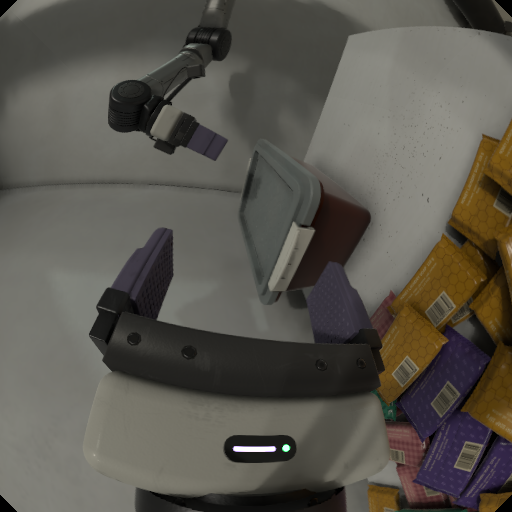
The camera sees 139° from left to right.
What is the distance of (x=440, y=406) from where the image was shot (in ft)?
0.357

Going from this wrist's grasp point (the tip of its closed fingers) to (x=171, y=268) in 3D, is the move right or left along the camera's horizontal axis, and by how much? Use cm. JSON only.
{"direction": "left", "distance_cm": 4.8}

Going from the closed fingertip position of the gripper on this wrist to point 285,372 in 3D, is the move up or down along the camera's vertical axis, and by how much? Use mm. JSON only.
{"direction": "down", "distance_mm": 28}

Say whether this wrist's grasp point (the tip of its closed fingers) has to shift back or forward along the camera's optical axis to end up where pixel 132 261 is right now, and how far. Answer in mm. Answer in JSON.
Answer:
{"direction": "back", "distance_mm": 46}

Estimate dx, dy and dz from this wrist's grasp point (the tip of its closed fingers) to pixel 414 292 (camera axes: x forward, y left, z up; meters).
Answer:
(0.054, -0.180, -0.032)

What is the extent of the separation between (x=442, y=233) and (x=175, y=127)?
0.369 m

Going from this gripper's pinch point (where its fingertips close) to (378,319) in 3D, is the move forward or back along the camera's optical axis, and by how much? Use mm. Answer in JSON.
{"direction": "forward", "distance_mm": 116}

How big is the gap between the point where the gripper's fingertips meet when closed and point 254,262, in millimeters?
251

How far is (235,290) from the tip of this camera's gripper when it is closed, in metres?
0.363

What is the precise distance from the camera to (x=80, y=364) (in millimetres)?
250

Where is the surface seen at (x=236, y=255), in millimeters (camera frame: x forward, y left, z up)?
(573, 53, 1)

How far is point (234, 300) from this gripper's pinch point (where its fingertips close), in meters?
0.346

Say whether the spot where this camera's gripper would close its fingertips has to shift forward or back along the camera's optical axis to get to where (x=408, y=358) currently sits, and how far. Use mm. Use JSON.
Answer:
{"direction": "forward", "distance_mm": 32}

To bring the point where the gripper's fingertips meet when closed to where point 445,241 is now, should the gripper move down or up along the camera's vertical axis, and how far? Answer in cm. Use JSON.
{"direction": "up", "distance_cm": 2.3}

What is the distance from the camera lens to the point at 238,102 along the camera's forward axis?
1.985 feet

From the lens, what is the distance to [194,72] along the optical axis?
0.738ft

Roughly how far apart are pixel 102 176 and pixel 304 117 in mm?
843

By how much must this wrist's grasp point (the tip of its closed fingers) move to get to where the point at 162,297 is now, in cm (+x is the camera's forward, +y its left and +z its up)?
(-1.9, 4.9, -1.6)

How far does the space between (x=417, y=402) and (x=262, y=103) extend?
0.867 meters

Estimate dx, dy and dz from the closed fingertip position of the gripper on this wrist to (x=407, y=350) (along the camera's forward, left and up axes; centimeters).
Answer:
(3.6, -16.5, -9.2)
